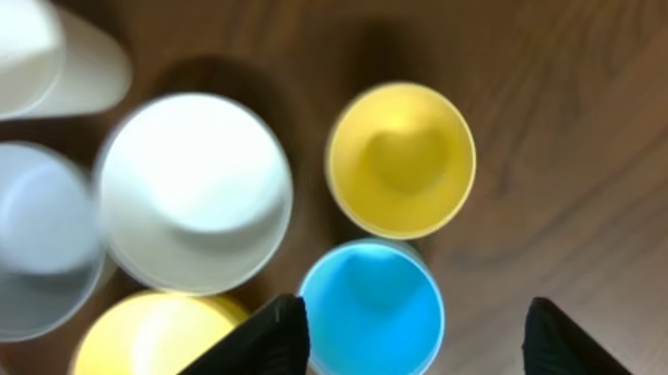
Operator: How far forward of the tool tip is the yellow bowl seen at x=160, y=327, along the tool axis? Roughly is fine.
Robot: 19 centimeters
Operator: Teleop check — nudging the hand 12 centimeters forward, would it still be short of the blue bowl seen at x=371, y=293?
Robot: yes
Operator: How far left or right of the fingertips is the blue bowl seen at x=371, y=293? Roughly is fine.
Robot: 3 centimeters to the left
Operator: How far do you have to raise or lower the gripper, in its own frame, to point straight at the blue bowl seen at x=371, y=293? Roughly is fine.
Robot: 15 centimeters down
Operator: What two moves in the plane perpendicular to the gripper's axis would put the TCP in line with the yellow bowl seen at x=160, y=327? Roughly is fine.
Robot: 17 centimeters to the left and 18 centimeters down
